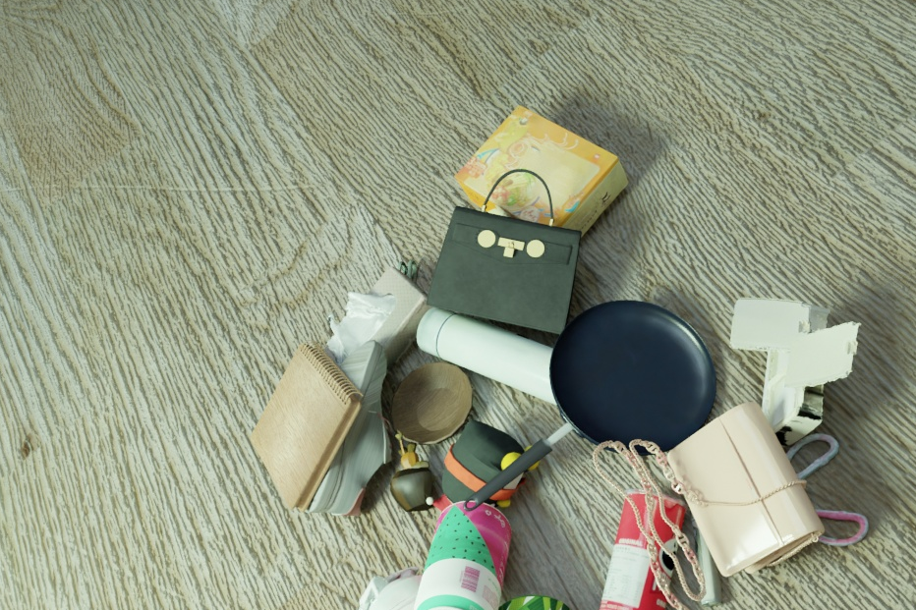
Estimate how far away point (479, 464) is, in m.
1.038
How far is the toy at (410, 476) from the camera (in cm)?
113.9
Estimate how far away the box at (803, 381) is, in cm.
95.0
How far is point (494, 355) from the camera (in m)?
1.132
